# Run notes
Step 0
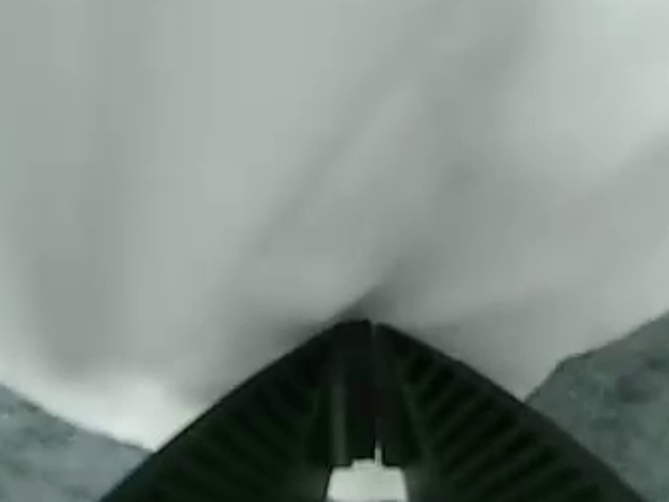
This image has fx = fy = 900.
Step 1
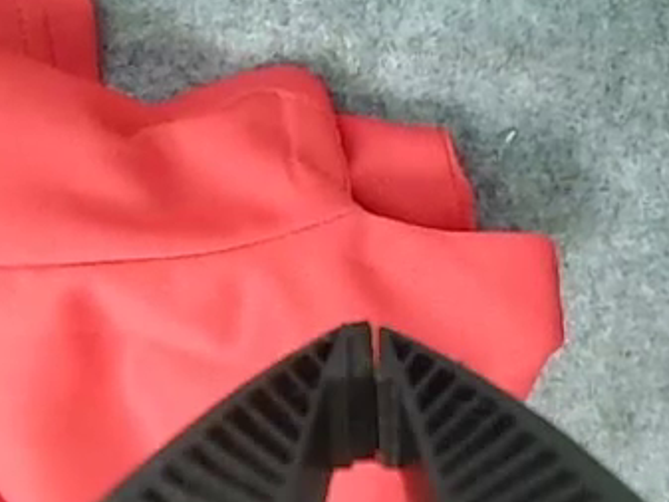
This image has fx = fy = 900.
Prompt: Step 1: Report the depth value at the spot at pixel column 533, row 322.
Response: 16.7 cm

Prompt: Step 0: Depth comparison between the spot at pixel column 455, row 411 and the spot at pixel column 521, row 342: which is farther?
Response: the spot at pixel column 521, row 342

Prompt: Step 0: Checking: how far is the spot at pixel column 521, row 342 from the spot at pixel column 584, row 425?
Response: 3.5 cm

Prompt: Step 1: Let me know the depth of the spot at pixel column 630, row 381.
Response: 22.3 cm

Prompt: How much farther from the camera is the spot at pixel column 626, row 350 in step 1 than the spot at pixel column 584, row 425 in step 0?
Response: 5.9 cm

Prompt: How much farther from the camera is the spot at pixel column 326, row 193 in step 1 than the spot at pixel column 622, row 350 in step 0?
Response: 2.6 cm

